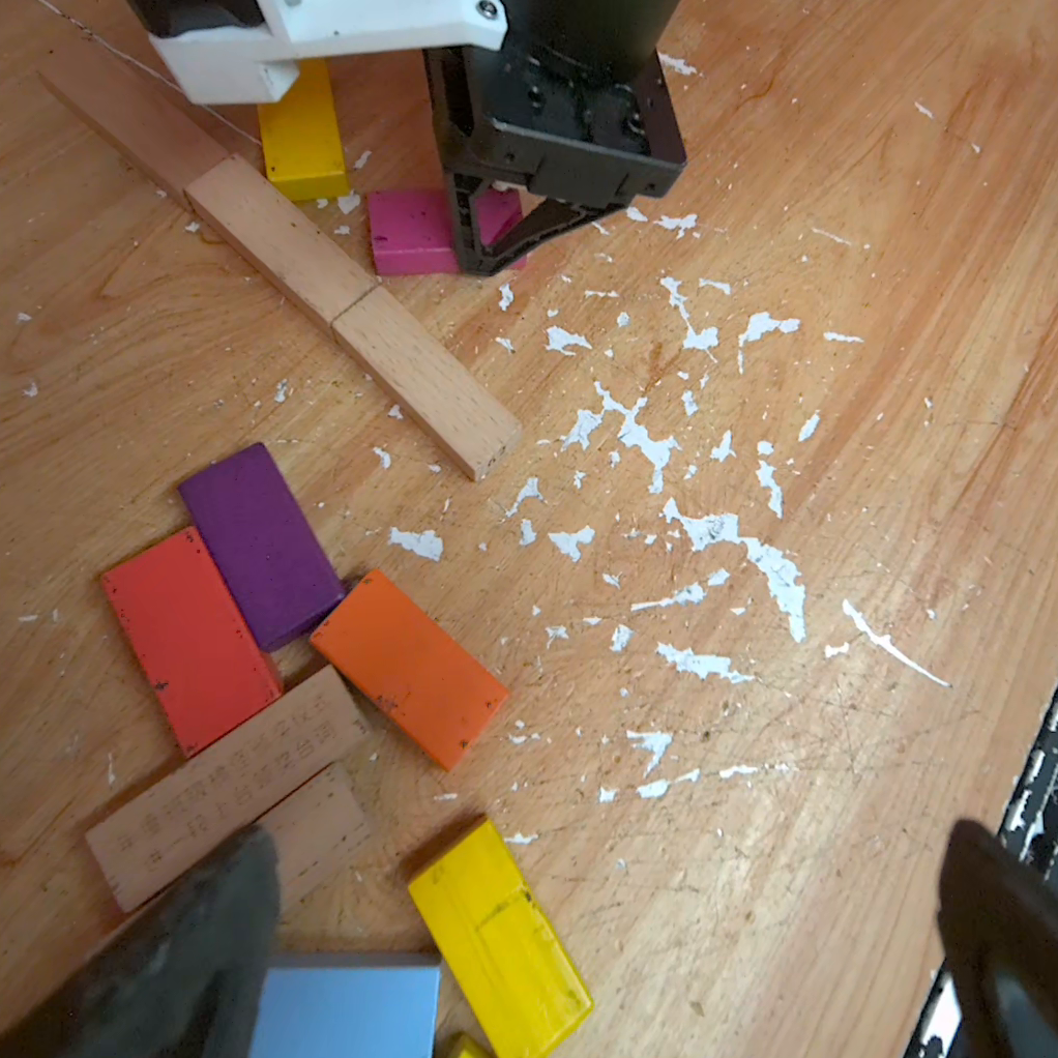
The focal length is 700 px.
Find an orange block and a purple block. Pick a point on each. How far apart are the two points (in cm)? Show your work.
Orange block: pixel (380, 642), depth ≈ 22.6 cm
Purple block: pixel (283, 581), depth ≈ 22.7 cm
Gap in the image plane ≈ 3.7 cm
Depth gap = 22.7 − 22.6 = 0.1 cm
Distance = √(gap in the image plane² + depth gap²) = √(3.7² + 0.1²) = 3.7 cm
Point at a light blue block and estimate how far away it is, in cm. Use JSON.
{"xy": [345, 1030], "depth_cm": 19.2}
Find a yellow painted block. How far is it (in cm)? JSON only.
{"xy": [510, 965], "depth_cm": 20.4}
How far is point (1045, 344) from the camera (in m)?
0.339
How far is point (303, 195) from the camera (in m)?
0.282
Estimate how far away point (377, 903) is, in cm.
21.5
